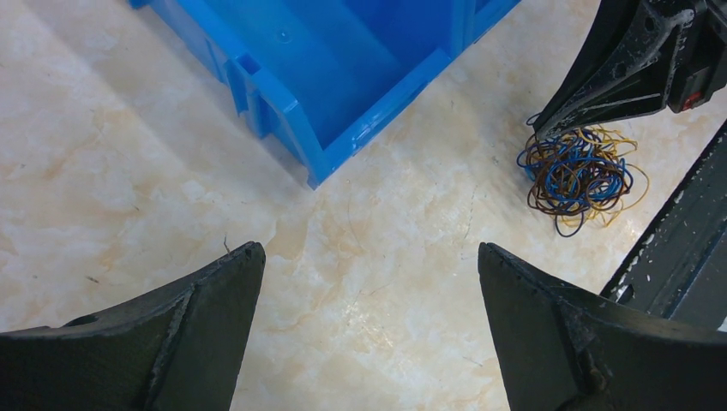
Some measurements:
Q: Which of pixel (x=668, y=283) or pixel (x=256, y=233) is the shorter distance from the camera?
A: Pixel (x=256, y=233)
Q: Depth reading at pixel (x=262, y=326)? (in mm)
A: Around 279 mm
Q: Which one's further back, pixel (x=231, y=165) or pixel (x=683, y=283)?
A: Pixel (x=683, y=283)
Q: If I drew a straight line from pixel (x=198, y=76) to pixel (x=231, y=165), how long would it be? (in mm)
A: Around 75 mm
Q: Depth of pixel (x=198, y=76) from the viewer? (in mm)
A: Around 289 mm
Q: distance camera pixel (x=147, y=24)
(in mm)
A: Around 284 mm
